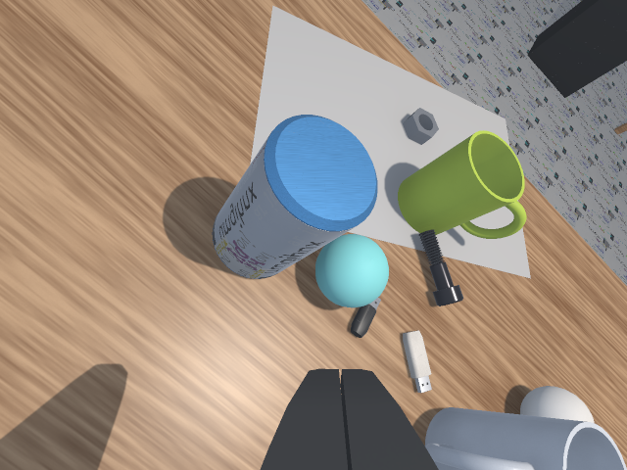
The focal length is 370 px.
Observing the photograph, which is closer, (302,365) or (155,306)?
(155,306)

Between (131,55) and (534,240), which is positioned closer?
(131,55)

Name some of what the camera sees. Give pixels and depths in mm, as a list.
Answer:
- ball [352, 270]: 262 mm
- can [295, 197]: 175 mm
- mug [517, 443]: 242 mm
- USB stick [417, 359]: 314 mm
- bolt [440, 271]: 347 mm
- plug [363, 318]: 303 mm

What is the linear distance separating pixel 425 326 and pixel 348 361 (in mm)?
90

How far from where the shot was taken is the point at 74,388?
0.214m

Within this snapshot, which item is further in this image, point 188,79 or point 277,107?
point 277,107

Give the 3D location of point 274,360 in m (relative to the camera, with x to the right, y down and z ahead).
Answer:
(-0.028, 0.091, 0.271)

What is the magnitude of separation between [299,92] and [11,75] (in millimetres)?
221

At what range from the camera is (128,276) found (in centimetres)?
24.5

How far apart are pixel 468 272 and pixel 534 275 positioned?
109 mm

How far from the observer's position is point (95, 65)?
0.279 m

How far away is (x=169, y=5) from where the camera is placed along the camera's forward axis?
1.067 feet

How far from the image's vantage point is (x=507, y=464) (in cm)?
21.9

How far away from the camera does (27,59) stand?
0.848 feet

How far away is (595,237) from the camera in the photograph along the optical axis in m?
2.284

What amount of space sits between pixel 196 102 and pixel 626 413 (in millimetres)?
574

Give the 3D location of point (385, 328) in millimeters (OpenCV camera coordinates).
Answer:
(62, 80, 322)

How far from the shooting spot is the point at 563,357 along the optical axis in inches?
16.40
